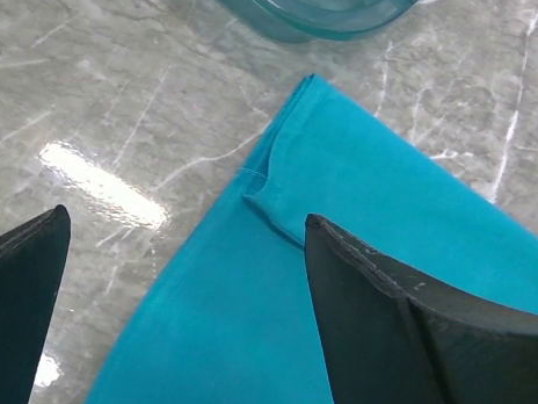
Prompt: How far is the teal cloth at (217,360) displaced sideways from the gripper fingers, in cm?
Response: right 1.5

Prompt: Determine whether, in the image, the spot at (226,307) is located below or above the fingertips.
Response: below

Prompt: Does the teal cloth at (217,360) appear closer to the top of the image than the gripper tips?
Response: no

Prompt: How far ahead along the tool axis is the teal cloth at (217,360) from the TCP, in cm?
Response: 1.6

